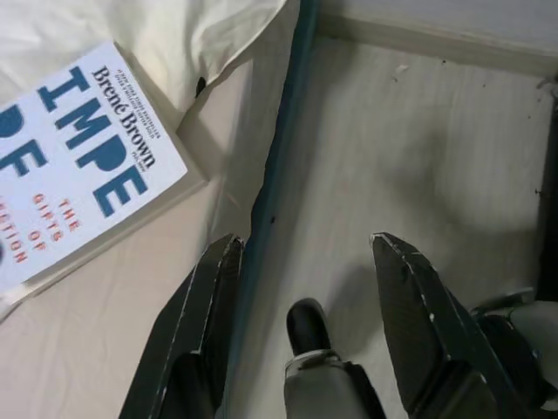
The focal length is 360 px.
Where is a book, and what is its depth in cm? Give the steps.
Pixel: (91, 163)
Endpoints: (7, 104), (103, 250)
Size in the image = sqrt((103 - 7)**2 + (250 - 104)**2) = 175 px
True size ~ 14.5 cm
Distance = focal length * true size / size in the image = 360 * 14.5 / 175 = 29.8 cm
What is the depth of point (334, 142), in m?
0.74
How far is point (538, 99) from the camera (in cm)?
72.4
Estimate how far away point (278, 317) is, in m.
0.70
